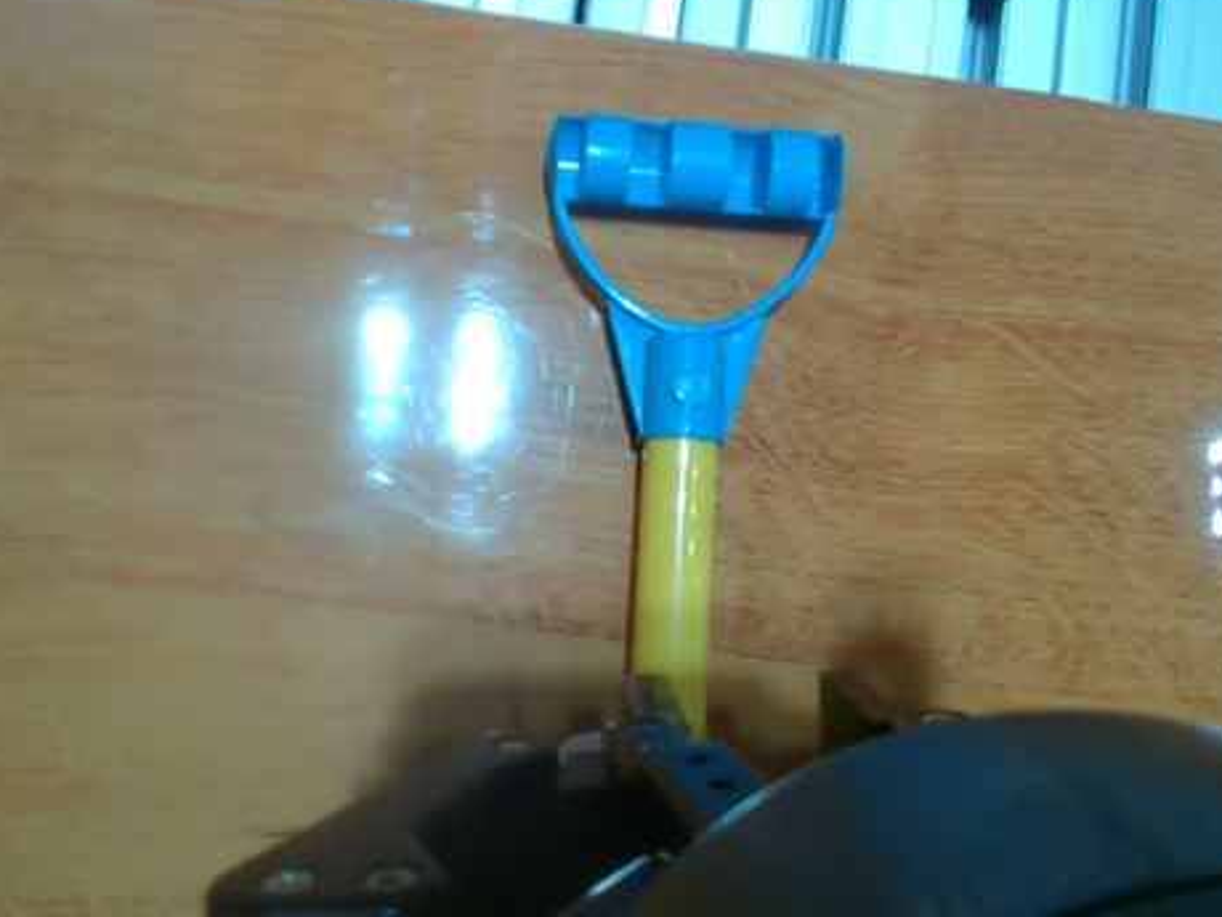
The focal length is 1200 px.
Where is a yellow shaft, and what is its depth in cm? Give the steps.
Position in the image: (676, 509)
Opposite edges: (637, 586), (711, 589)
Apparent size = √((711 − 637)² + (589 − 586)²) = 74 px
Actual size ≈ 1.9 cm
Depth = focal length × actual size / apparent size = 1200 × 1.9 / 74 = 30.8 cm
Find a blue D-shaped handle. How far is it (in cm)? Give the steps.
Position in the image: (646, 168)
Opposite edges: (675, 437), (699, 124)
Apparent size = √((699 − 675)² + (437 − 124)²) = 314 px
Actual size ≈ 8.1 cm
Depth = focal length × actual size / apparent size = 1200 × 8.1 / 314 = 31.0 cm
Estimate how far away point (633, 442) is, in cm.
32.4
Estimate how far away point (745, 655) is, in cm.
32.3
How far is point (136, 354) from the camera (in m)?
0.32
